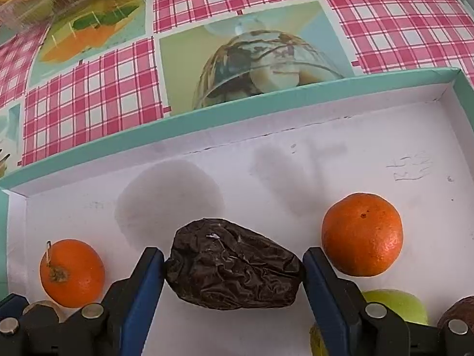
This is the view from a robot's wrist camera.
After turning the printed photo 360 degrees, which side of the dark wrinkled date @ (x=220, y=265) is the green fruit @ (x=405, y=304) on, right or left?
right
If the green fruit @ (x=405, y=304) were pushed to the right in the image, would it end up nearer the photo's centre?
no
